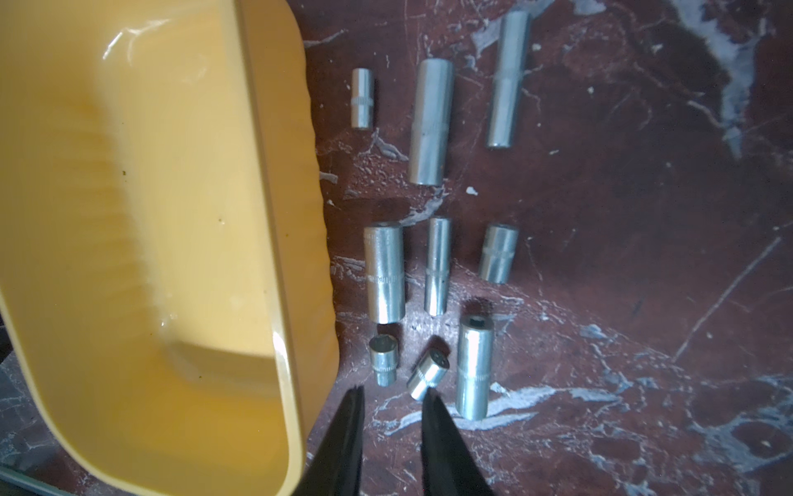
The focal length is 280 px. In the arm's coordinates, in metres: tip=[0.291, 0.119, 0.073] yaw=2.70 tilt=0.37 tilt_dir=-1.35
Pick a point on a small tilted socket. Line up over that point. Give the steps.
Small tilted socket: at (426, 374)
Where the gripper would land: (419, 319)
Error right in the picture ≈ 0.006 m
Error up in the picture ≈ -0.025 m
Picture right, in the arm's axes = (cos(yaw), sin(yaw)) = (cos(2.70), sin(2.70)) = (-0.904, 0.427)
Picture up, in the arm's axes = (-sin(yaw), cos(yaw)) = (-0.427, -0.904)
Move = error right · picture right + error up · picture up = 0.006 · (-0.904, 0.427) + (-0.025) · (-0.427, -0.904) = (0.005, 0.025) m
Target = tip + move = (0.291, 0.119) + (0.005, 0.025) = (0.296, 0.144) m
Length of the move = √(0.005² + 0.025²) = 0.025 m
Lined up to begin with (within 0.02 m)? 0.025 ≥ 0.02, so no
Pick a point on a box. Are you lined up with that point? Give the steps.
Box: at (190, 207)
Where the gripper would land: (419, 319)
Error right in the picture ≈ -0.145 m
Error up in the picture ≈ 0.056 m
Picture right, in the arm's axes = (cos(yaw), sin(yaw)) = (cos(2.70), sin(2.70)) = (-0.904, 0.427)
Picture up, in the arm's axes = (-sin(yaw), cos(yaw)) = (-0.427, -0.904)
Move = error right · picture right + error up · picture up = -0.145 · (-0.904, 0.427) + 0.056 · (-0.427, -0.904) = (0.107, -0.113) m
Target = tip + move = (0.291, 0.119) + (0.107, -0.113) = (0.398, 0.006) m
Length of the move = √(0.107² + (-0.113)²) = 0.156 m
Lined up (within 0.02 m)? 0.156 ≥ 0.02, so no
